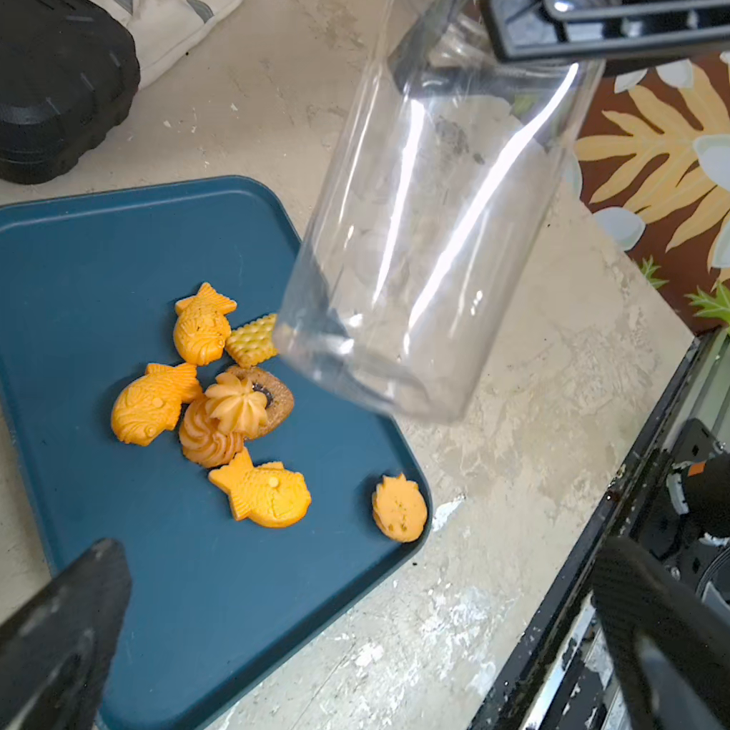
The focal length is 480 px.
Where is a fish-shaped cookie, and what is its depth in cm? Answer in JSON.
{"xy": [154, 396], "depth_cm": 29.1}
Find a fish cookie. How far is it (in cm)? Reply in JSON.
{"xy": [268, 491], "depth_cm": 29.3}
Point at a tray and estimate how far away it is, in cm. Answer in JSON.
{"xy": [82, 268], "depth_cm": 32.5}
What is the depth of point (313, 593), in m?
0.292
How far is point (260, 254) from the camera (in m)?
0.393
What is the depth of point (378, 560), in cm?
31.8
